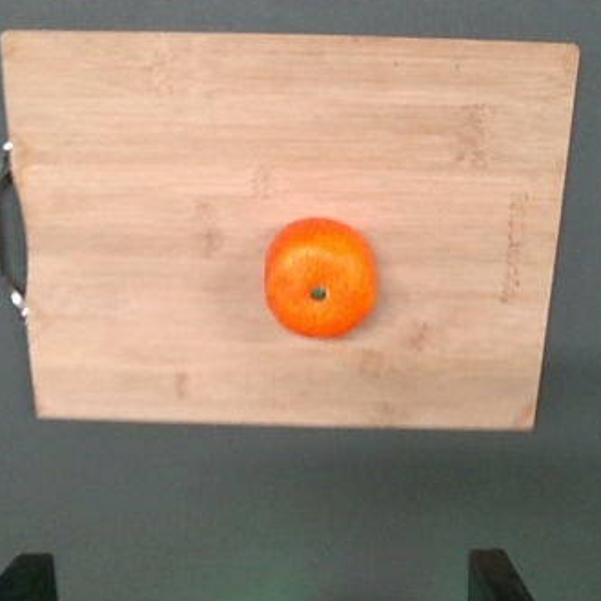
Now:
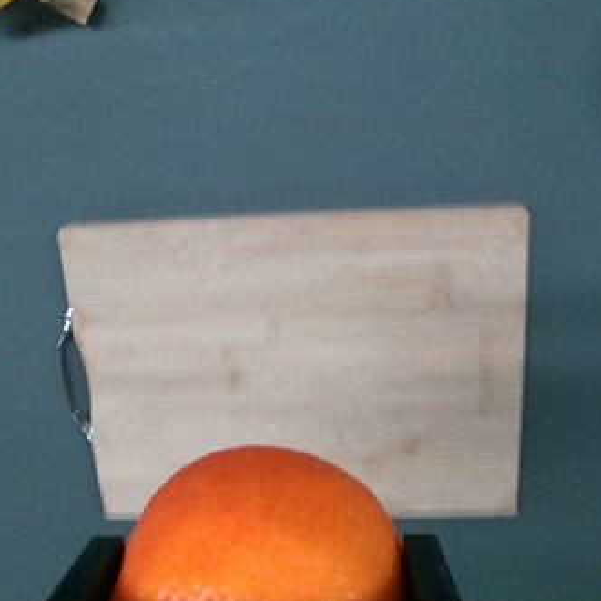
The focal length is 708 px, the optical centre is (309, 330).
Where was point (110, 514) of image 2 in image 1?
[43, 411]
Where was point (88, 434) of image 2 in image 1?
[21, 306]
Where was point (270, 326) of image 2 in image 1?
[259, 174]
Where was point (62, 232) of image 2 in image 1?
[6, 35]
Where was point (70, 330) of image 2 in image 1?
[7, 168]
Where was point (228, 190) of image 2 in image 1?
out of view
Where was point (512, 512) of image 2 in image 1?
[527, 425]
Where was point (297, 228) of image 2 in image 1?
[302, 49]
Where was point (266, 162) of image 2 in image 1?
out of view
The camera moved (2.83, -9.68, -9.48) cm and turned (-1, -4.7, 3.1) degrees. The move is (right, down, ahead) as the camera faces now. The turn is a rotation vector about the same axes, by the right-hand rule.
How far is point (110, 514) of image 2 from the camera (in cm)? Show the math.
Same point in image 1: (43, 411)
Lens distortion: small
With the camera's turn undone = (43, 411) rotated by (1, 4.7, -3.1) degrees = (112, 409)
Parallax in y = 409 - 514 = -105 px
Pixels from centre = 409 - 330 = 79 px
Depth = (focal length * move down - pixels from centre * move ahead) / parallax = (708 * (-9.68) - 79 * (-9.48)) / (-105) = (-6853.44 - (-748.92)) / (-105) = -6104.52 / (-105) = 58.1 cm
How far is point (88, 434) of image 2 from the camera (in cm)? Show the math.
Same point in image 1: (21, 306)
Lens distortion: small
With the camera's turn undone = (21, 306) rotated by (1, 4.7, -3.1) degrees = (85, 308)
Parallax in y = 308 - 434 = -126 px
Pixels from centre = 308 - 330 = -22 px
Depth = (focal length * move down - pixels from centre * move ahead) / parallax = (708 * (-9.68) - (-22) * (-9.48)) / (-126) = (-6853.44 - 208.56) / (-126) = -7062 / (-126) = 56.0 cm
